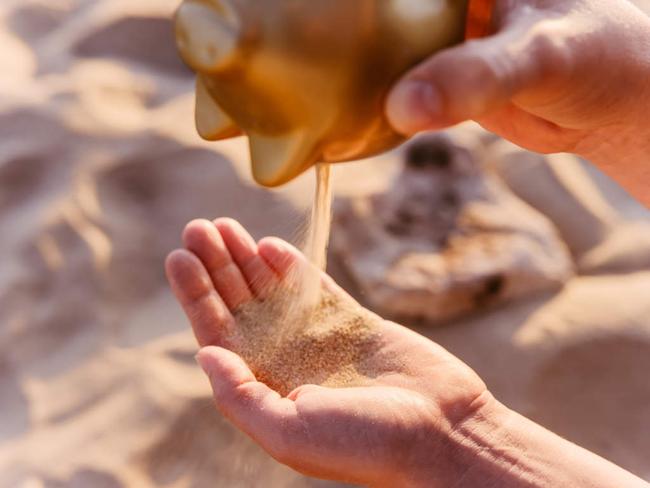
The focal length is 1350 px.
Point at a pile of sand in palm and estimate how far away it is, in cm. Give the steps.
Position in the image: (308, 340)
Opposite edges: (236, 334), (378, 346)
Size in pixels = √((378 - 236)² + (346 - 334)²) = 143 px
Actual size ≈ 8.3 cm
Distance from the camera = focal length · actual size / size in pixels = 1350 · 8.3 / 143 = 78.4 cm
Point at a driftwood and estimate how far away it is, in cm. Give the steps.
Position in the image: (446, 238)
Opposite edges: (334, 226), (568, 252)
Size in pixels = √((568 - 334)² + (252 - 226)²) = 235 px
Actual size ≈ 16.1 cm
Distance from the camera = focal length · actual size / size in pixels = 1350 · 16.1 / 235 = 92.5 cm
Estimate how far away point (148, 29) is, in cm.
111.4
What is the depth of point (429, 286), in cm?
88.7
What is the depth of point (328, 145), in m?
0.586
